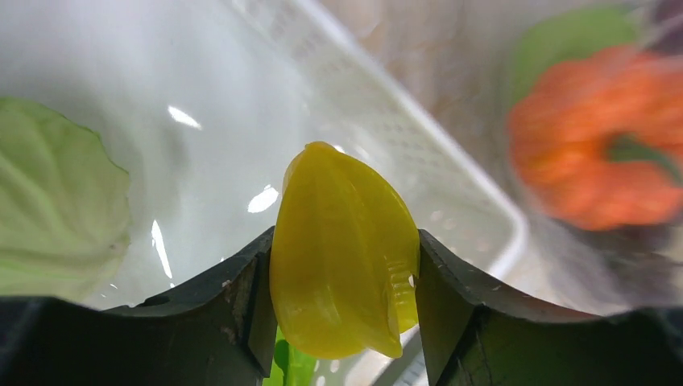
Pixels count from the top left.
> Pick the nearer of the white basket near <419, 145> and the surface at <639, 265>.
The white basket near <419, 145>.
